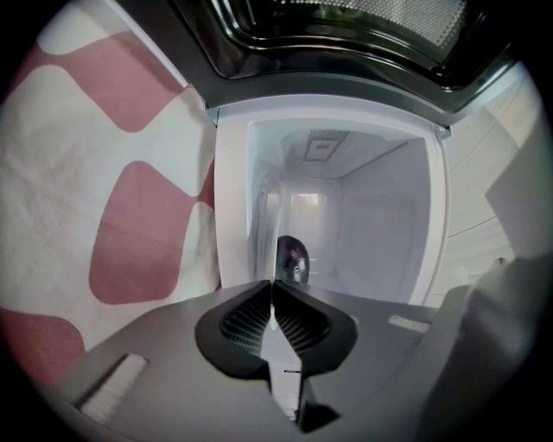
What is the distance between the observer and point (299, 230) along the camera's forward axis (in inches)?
14.59

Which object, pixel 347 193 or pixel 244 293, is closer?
pixel 244 293

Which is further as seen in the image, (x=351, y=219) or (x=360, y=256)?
(x=351, y=219)

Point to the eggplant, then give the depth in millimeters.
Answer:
[292, 256], 138 millimeters

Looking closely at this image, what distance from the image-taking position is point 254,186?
0.134m

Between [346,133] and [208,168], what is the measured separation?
17.9cm

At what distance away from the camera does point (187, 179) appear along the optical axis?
0.091 meters

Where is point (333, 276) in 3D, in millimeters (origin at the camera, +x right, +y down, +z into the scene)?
(173, 178, 338)

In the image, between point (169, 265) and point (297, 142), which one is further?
point (297, 142)

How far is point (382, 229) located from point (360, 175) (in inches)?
4.59

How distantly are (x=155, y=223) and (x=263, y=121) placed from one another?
11.2 cm

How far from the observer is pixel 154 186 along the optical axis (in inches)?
2.47

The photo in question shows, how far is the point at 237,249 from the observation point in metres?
0.111

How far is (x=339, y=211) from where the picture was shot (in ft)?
1.111

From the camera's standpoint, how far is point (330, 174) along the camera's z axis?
0.309 m

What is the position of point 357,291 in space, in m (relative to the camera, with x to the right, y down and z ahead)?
(0.172, 0.158, 0.221)

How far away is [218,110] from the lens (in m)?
0.093

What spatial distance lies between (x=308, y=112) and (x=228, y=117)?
6.9cm
